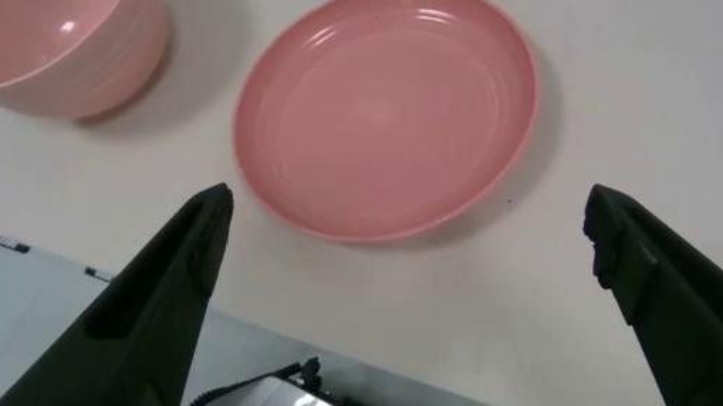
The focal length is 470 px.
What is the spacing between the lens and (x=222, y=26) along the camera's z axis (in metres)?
0.34

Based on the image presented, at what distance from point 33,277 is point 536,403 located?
1.50 meters

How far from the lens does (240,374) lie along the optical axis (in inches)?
40.67

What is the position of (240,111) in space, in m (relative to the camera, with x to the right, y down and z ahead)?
(-0.071, -0.053, 0.275)

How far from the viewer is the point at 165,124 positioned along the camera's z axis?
310mm

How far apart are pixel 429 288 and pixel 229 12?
0.25m

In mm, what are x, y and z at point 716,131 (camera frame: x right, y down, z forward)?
(161, -33, 205)

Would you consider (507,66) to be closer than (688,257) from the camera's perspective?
No

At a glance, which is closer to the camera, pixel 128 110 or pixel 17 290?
pixel 128 110

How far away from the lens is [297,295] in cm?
23.1

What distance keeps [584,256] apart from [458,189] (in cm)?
6.5

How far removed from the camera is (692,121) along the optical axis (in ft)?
0.69

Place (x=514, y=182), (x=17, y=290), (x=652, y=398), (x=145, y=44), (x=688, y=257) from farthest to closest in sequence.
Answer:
(x=17, y=290)
(x=145, y=44)
(x=514, y=182)
(x=652, y=398)
(x=688, y=257)

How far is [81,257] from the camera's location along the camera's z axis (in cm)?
28.3

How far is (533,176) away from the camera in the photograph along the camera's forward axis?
8.75 inches

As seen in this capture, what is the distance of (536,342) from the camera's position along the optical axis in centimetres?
19.1

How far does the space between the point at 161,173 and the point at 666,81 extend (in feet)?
0.94

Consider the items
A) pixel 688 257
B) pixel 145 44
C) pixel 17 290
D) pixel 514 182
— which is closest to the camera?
pixel 688 257

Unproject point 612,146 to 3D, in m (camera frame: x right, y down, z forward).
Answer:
(0.119, -0.027, 0.216)

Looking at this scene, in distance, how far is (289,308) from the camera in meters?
0.23

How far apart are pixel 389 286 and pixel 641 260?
137 mm

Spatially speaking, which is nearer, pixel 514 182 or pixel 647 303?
pixel 647 303

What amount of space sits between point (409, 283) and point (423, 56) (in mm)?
134
